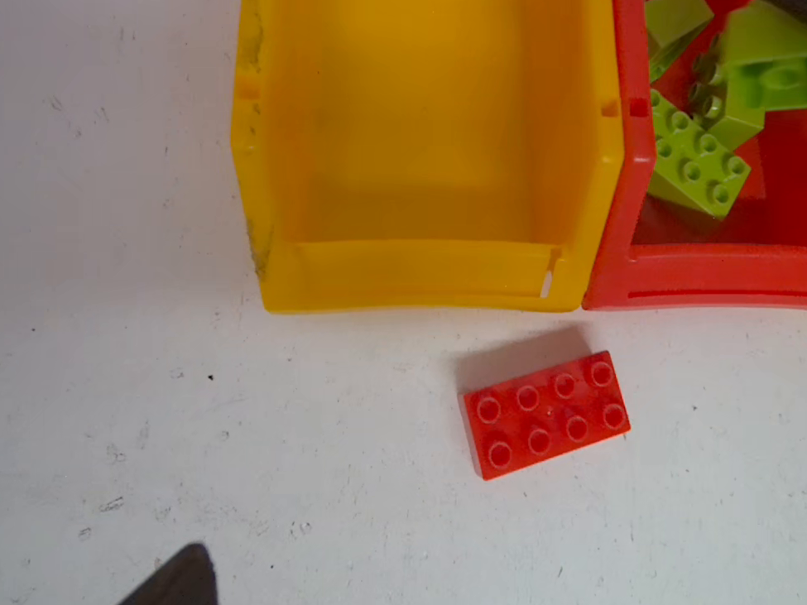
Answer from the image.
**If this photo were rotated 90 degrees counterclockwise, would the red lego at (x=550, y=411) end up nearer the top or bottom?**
Top

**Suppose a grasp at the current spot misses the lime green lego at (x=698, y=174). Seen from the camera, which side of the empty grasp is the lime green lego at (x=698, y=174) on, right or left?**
Right

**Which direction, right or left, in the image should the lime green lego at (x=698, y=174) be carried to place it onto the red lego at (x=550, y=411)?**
Left

